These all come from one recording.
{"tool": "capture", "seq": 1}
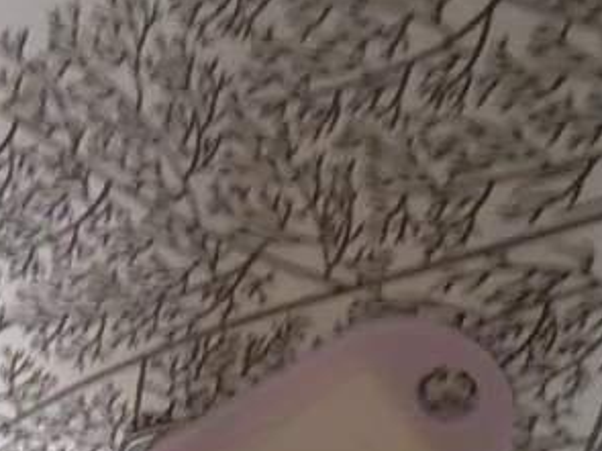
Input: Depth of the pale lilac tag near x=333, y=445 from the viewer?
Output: 91 millimeters
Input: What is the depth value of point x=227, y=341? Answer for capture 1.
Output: 92 millimeters
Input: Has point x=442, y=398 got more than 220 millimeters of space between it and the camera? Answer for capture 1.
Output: no
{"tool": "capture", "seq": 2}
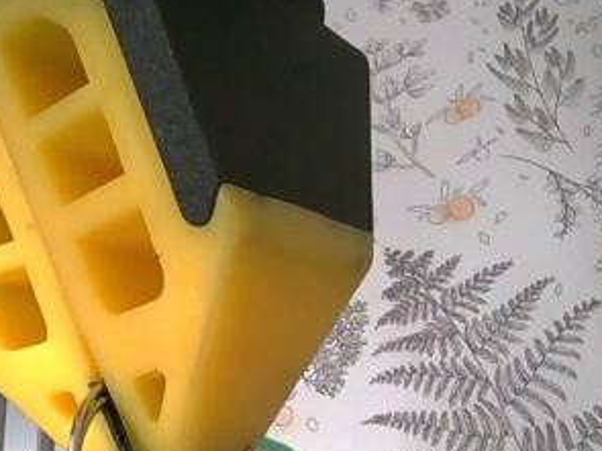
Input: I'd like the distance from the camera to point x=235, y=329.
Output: 87 millimeters
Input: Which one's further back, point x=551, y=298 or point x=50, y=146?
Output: point x=551, y=298
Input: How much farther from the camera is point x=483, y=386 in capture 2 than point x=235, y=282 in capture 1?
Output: 232 millimeters
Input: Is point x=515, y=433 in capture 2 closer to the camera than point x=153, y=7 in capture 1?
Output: no
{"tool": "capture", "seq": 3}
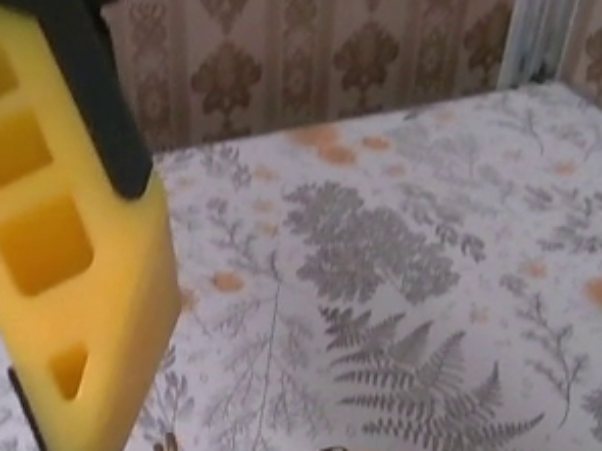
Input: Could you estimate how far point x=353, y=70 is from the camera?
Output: 803 millimeters
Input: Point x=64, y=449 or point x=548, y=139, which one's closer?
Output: point x=64, y=449
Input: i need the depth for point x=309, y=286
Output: 537 millimeters
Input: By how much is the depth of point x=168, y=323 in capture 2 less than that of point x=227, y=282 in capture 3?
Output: 452 millimeters
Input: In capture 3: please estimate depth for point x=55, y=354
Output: 90 millimeters
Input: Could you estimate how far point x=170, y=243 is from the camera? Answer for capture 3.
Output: 103 millimeters
